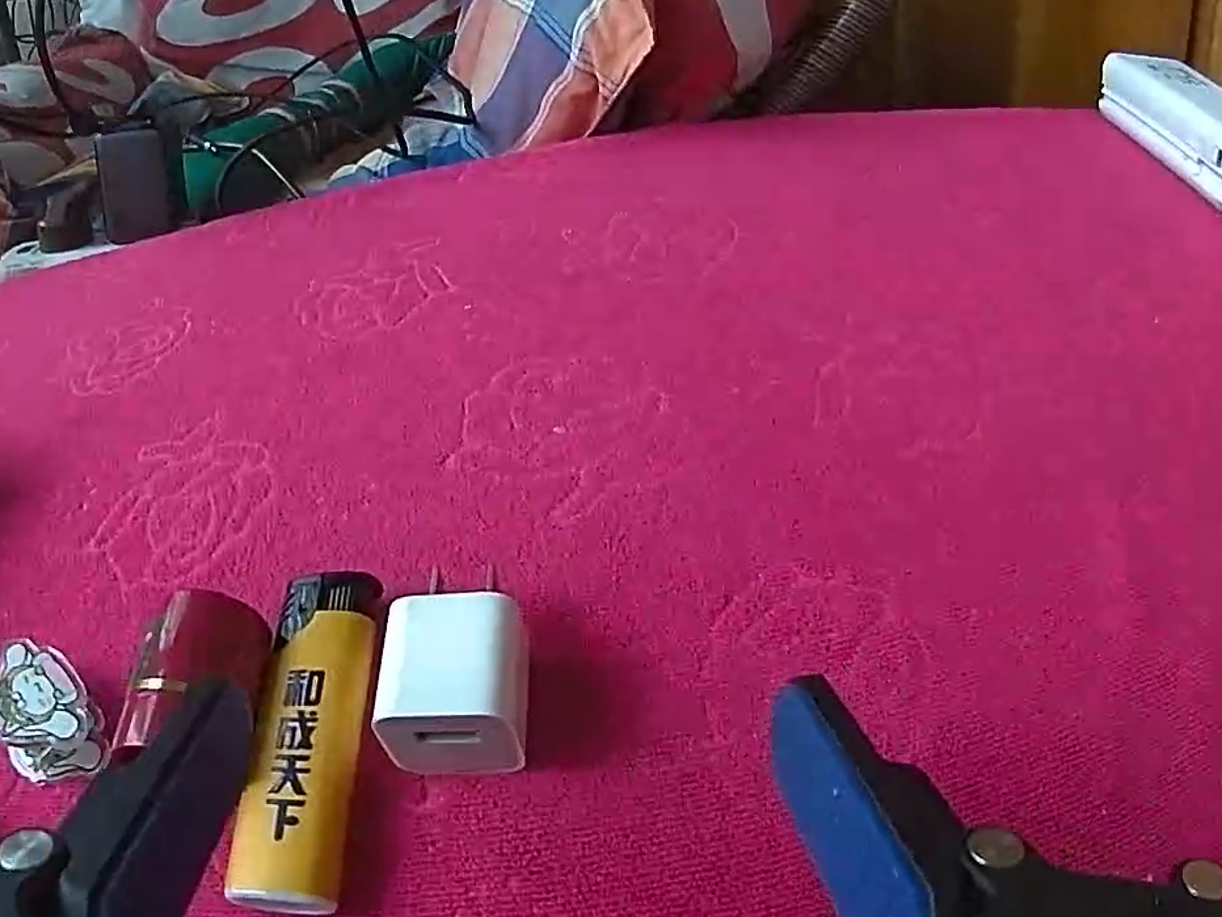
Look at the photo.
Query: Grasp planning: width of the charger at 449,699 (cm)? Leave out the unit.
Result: 2.8
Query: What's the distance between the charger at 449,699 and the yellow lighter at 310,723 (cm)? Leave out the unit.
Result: 3.5
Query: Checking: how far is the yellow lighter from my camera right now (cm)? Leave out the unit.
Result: 15.6
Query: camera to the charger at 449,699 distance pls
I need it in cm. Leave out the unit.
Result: 14.2
